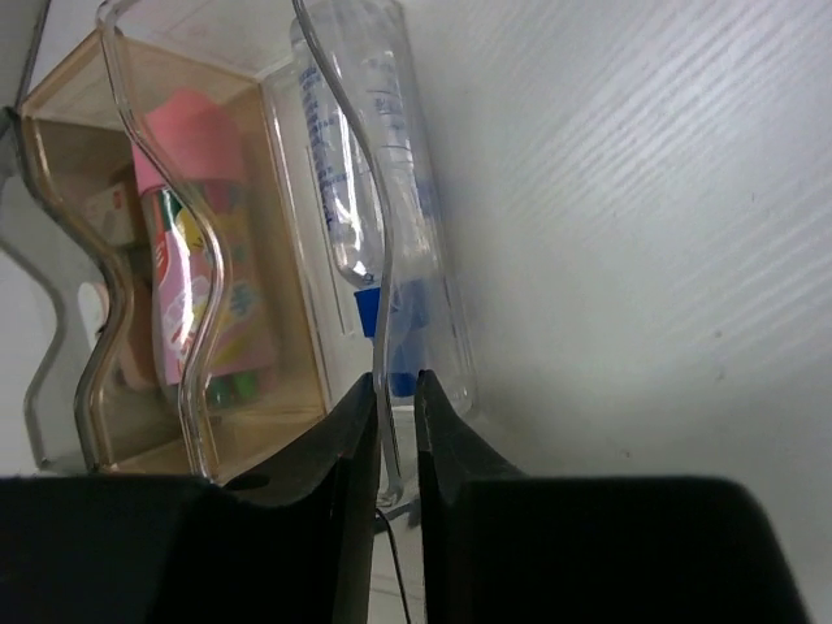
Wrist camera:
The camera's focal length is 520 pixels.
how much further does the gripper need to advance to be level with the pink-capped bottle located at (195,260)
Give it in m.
0.06 metres.
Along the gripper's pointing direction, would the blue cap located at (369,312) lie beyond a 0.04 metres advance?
No.
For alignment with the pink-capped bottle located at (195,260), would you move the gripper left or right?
Left.
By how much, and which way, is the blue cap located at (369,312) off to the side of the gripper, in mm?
Left: 10 millimetres.
